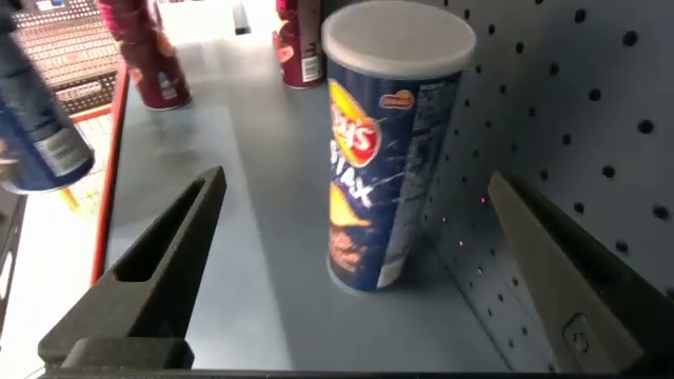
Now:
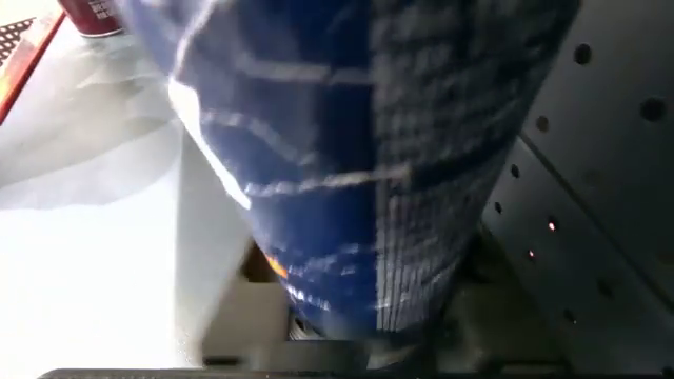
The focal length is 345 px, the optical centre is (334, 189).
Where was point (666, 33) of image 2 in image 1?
[470, 155]
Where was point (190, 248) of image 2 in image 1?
[266, 246]
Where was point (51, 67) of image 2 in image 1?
[128, 131]
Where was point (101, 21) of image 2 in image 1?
[164, 99]
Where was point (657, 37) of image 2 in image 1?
[468, 156]
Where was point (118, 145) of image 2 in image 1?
hidden
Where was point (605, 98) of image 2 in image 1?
[459, 172]
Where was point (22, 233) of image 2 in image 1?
hidden
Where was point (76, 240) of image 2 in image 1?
hidden
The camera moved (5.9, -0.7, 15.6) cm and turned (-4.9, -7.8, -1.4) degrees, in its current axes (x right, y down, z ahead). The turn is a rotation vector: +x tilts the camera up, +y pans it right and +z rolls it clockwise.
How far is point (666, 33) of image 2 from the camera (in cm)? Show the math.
Match in image 1: (470, 155)
Lens distortion: small
Corrected for the turn = (470, 155) rotated by (4.9, 7.8, 1.4) degrees = (531, 126)
Parallax in x = 531 - 666 = -135 px
Pixels from centre = 531 - 334 = 197 px
Depth = (focal length * move right - pixels from centre * move ahead) / parallax = (345 * 5.9 - 197 * 15.6) / (-135) = (2035.5 - 3073.2) / (-135) = -1037.7 / (-135) = 7.7 cm
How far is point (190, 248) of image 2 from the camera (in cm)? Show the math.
Match in image 1: (266, 246)
Lens distortion: small
Corrected for the turn = (266, 246) rotated by (4.9, 7.8, 1.4) degrees = (313, 214)
Parallax in x = 313 - 190 = 123 px
Pixels from centre = 313 - 334 = -21 px
Depth = (focal length * move right - pixels from centre * move ahead) / parallax = (345 * 5.9 - (-21) * 15.6) / 123 = (2035.5 - (-327.6)) / 123 = 2363.1 / 123 = 19.2 cm
